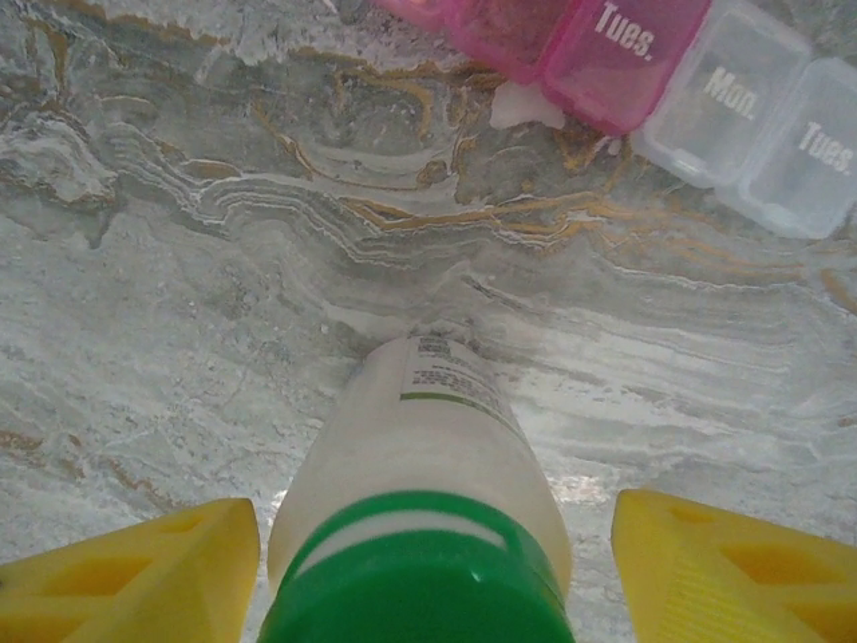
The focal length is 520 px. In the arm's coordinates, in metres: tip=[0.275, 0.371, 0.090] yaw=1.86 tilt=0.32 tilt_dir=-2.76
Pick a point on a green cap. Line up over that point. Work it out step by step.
Green cap: pixel (415, 596)
Where the gripper would land: (441, 406)
Gap right in the picture ≈ -0.001 m
Gap up in the picture ≈ 0.011 m (as if seen from straight overhead; perspective puts the point's pixel below the landing spot)
Picture right, in the arm's axes = (cos(yaw), sin(yaw)) = (cos(1.86), sin(1.86)) = (-0.285, 0.958)
Picture up, in the arm's axes = (-sin(yaw), cos(yaw)) = (-0.958, -0.285)
Move = gap right · picture right + gap up · picture up = -0.001 · (-0.285, 0.958) + 0.011 · (-0.958, -0.285) = (-0.010, -0.004) m
Goal = tip + move = (0.275, 0.371) + (-0.010, -0.004) = (0.265, 0.367) m
Distance to move = √((-0.010)² + (-0.004)²) = 0.011 m
Lined up to begin with (within 0.02 m)? 0.011 < 0.02, so yes
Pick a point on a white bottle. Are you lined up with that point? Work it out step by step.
White bottle: pixel (422, 429)
Where the gripper would land: (441, 406)
Gap right in the picture ≈ -0.002 m
Gap up in the picture ≈ 0.018 m (as if seen from straight overhead; perspective puts the point's pixel below the landing spot)
Picture right, in the arm's axes = (cos(yaw), sin(yaw)) = (cos(1.86), sin(1.86)) = (-0.285, 0.958)
Picture up, in the arm's axes = (-sin(yaw), cos(yaw)) = (-0.958, -0.285)
Move = gap right · picture right + gap up · picture up = -0.002 · (-0.285, 0.958) + 0.018 · (-0.958, -0.285) = (-0.017, -0.007) m
Goal = tip + move = (0.275, 0.371) + (-0.017, -0.007) = (0.258, 0.364) m
Distance to move = √((-0.017)² + (-0.007)²) = 0.018 m
Lined up (within 0.02 m)? 0.018 < 0.02, so yes
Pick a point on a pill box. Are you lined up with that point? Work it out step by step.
Pill box: pixel (630, 54)
Where the gripper would land: (441, 406)
Gap right in the picture ≈ 0.048 m
Gap up in the picture ≈ 0.095 m
Picture right, in the arm's axes = (cos(yaw), sin(yaw)) = (cos(1.86), sin(1.86)) = (-0.285, 0.958)
Picture up, in the arm's axes = (-sin(yaw), cos(yaw)) = (-0.958, -0.285)
Move = gap right · picture right + gap up · picture up = 0.048 · (-0.285, 0.958) + 0.095 · (-0.958, -0.285) = (-0.105, 0.019) m
Goal = tip + move = (0.275, 0.371) + (-0.105, 0.019) = (0.170, 0.390) m
Distance to move = √((-0.105)² + 0.019²) = 0.107 m
Lined up (within 0.02 m)? 0.107 ≥ 0.02, so no
